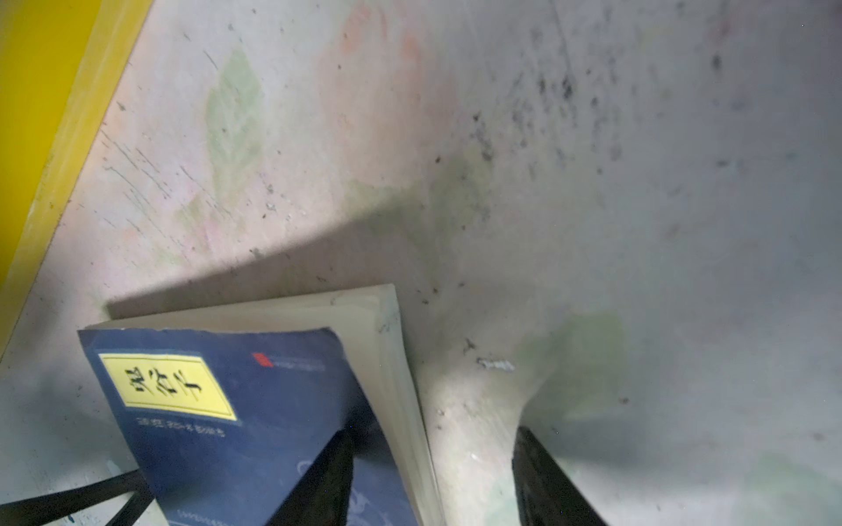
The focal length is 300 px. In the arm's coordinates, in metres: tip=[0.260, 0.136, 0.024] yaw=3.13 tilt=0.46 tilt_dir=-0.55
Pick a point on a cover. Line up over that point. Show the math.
Cover: pixel (255, 419)
Going straight down, the gripper lands at: (439, 416)
Offset right in the image ≈ -0.069 m
Offset up in the image ≈ -0.007 m
Image right, in the arm's axes = (cos(yaw), sin(yaw)) = (cos(3.13), sin(3.13)) = (-1.000, 0.012)
Image up, in the arm's axes = (-sin(yaw), cos(yaw)) = (-0.012, -1.000)
Move = offset right × image right + offset up × image up = -0.069 × (-1.000, 0.012) + (-0.007) × (-0.012, -1.000) = (0.069, 0.006) m
New position = tip + move = (0.260, 0.136) + (0.069, 0.006) = (0.329, 0.142) m
Distance to move = √(0.069² + 0.006²) = 0.069 m
Lined up before the move (within 0.02 m)? 0.069 ≥ 0.02, so no
